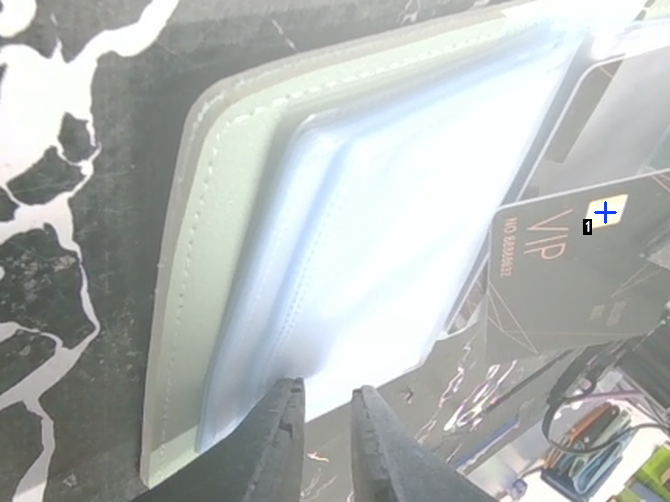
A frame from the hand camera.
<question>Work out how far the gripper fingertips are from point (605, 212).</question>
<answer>Approx. 7.6 centimeters.</answer>
